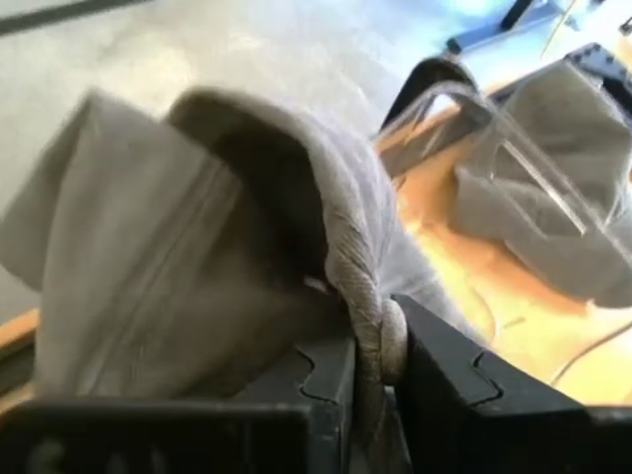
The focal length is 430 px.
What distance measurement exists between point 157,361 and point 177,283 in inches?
0.86

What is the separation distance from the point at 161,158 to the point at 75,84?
150.7 cm

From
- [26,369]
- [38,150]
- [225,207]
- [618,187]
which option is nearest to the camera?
[225,207]

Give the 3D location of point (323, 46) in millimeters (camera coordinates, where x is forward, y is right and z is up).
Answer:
(1665, 28, 742)

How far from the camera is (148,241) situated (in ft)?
0.385

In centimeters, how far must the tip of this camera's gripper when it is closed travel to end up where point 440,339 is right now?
3.3

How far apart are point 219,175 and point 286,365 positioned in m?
0.069

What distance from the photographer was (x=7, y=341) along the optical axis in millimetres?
224

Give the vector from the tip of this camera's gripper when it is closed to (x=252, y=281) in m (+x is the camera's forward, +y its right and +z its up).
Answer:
(0.014, -0.030, 0.008)

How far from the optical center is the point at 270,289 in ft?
0.401

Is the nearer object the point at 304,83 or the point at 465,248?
the point at 465,248

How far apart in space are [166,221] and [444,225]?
26.9cm

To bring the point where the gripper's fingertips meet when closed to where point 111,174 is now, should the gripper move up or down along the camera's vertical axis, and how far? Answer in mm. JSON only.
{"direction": "up", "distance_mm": 38}

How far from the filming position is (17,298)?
3.484 ft

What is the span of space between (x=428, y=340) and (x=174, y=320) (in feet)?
0.238

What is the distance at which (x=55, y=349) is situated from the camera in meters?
0.117

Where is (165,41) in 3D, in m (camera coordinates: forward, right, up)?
(1.508, -0.532, 0.690)

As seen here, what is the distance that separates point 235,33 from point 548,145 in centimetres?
148.9

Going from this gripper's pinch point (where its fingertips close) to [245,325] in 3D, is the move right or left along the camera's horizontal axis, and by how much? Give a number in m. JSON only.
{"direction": "left", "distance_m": 0.031}

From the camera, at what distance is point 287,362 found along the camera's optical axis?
2.69 inches

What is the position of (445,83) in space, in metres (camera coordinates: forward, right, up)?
(0.382, 0.117, 0.138)

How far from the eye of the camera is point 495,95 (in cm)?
40.2

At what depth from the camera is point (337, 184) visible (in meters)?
0.094

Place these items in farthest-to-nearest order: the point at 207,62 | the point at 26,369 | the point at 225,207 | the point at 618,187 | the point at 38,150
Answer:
1. the point at 207,62
2. the point at 38,150
3. the point at 618,187
4. the point at 26,369
5. the point at 225,207

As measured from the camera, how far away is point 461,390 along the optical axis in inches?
2.37

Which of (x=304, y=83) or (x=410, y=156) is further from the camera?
(x=304, y=83)

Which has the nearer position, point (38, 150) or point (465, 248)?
point (465, 248)
